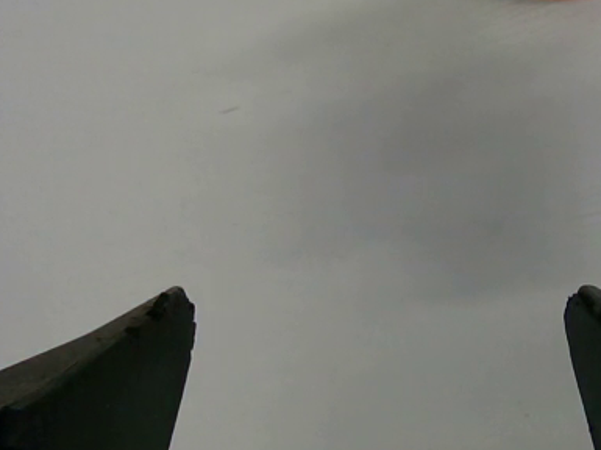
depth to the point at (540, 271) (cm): 29
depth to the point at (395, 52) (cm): 28
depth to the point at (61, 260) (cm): 42
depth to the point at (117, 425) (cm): 11
